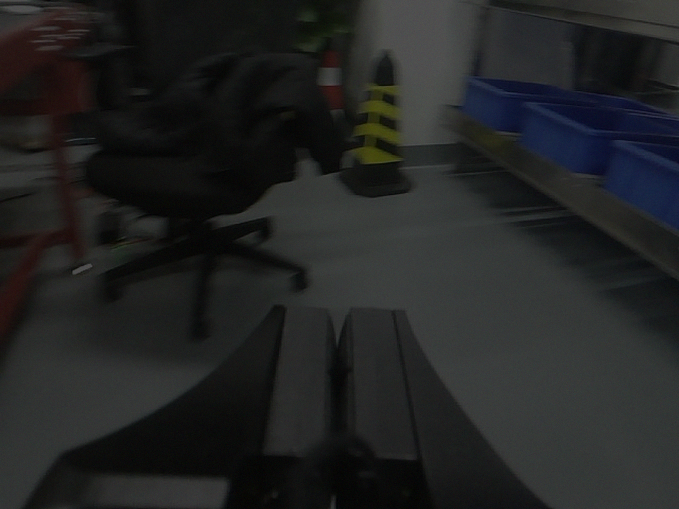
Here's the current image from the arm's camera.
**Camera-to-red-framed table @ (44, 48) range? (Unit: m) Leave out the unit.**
1.36

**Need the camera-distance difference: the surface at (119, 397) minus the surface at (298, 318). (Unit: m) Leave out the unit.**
1.22

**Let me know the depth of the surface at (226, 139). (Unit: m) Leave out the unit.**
1.25

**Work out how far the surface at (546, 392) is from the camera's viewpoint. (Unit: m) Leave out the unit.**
1.41

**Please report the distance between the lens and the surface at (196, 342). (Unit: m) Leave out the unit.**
1.52

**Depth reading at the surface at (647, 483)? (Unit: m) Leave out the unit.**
1.18

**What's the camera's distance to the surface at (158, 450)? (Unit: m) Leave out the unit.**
0.07

